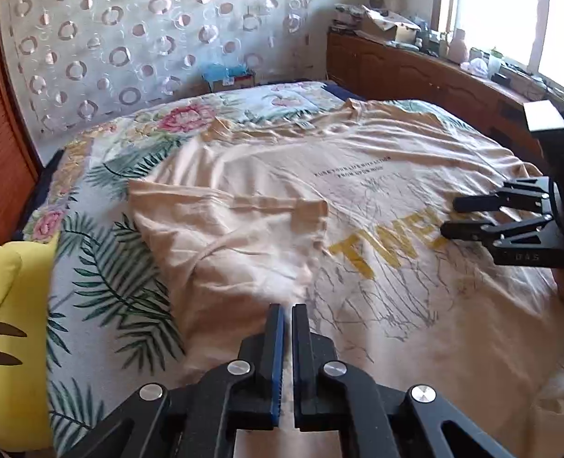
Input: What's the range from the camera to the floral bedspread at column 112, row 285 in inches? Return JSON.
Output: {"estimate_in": 8.0}
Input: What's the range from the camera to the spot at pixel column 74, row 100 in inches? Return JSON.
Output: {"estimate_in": 55.6}
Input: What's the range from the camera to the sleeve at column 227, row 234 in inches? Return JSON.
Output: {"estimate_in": 8.6}
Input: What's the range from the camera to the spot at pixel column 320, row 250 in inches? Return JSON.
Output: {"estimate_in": 8.6}
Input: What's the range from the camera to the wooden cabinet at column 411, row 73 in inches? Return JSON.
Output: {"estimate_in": 53.5}
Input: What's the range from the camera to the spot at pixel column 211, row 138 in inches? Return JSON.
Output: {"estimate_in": 13.8}
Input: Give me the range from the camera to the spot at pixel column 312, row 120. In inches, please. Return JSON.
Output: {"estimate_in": 15.0}
